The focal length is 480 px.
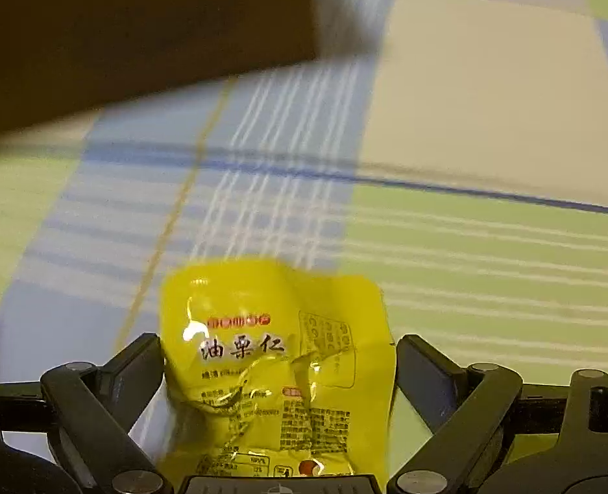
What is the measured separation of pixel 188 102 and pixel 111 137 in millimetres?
45

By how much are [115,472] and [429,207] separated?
0.17m

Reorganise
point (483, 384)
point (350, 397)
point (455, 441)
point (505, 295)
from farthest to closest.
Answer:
point (505, 295)
point (350, 397)
point (483, 384)
point (455, 441)

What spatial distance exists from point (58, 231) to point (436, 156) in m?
0.18

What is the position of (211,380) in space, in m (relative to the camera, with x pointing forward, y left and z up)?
(0.129, 0.025, -0.037)

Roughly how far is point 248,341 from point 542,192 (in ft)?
0.49

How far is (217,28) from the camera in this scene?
22.6 cm

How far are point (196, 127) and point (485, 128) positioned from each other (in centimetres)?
14.4

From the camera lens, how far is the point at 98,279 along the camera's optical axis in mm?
194

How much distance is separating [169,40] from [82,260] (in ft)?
0.39

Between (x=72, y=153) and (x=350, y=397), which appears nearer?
(x=350, y=397)

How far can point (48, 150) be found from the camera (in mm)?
241

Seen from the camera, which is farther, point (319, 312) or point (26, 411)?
point (319, 312)

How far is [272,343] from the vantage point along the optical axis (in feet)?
0.43

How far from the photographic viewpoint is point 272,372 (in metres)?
0.13

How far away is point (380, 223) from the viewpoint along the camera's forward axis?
199mm

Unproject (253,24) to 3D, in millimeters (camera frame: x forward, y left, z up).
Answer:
(229, 25, 113)

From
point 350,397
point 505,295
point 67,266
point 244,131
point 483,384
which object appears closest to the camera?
point 483,384

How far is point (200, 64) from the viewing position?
0.799 ft

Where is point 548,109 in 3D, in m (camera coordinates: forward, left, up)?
(0.227, -0.130, 0.071)

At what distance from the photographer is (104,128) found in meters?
0.24

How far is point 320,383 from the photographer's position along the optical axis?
0.13m

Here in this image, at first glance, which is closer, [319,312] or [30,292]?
[319,312]
